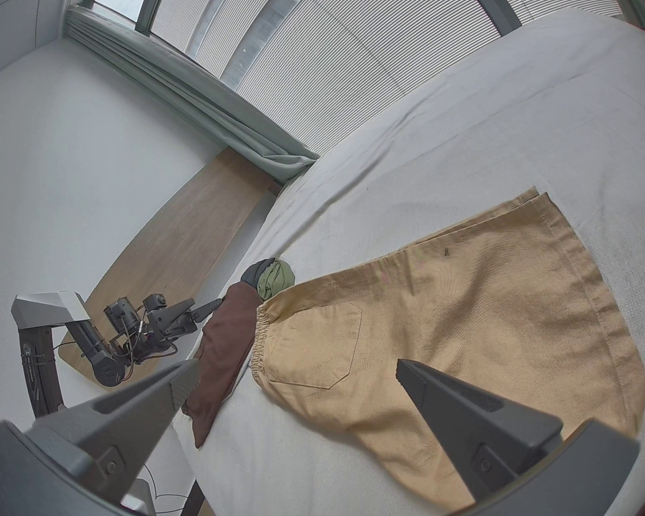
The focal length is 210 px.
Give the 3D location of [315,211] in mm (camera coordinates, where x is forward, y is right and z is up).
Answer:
(637, -21, 140)

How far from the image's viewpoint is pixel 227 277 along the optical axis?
1.011m

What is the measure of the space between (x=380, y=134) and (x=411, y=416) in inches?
31.94

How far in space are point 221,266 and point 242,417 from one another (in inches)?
32.21

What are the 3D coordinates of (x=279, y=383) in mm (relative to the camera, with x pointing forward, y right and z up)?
(268, -56, -175)

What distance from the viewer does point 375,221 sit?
40.8 cm

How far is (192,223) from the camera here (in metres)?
0.941

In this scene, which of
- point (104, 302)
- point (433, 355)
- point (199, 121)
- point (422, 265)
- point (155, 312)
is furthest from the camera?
point (199, 121)

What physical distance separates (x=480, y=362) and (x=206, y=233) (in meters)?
1.117

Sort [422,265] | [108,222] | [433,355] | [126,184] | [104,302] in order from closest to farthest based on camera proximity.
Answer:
1. [433,355]
2. [422,265]
3. [104,302]
4. [108,222]
5. [126,184]

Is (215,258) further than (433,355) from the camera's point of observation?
Yes

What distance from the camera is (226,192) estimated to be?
44.30 inches

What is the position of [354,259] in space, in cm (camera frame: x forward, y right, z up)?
(38.7, 5.8, -0.2)

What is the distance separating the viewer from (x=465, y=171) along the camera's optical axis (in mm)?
301

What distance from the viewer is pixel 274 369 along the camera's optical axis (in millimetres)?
283

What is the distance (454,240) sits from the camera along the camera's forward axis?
232 millimetres

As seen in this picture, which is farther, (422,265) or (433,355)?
(422,265)

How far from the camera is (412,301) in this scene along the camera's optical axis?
230mm

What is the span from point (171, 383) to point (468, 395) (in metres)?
0.104

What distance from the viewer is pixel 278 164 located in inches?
47.28

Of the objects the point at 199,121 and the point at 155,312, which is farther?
the point at 199,121

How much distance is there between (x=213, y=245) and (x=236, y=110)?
79.4 cm

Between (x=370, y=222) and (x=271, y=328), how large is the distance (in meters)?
0.276
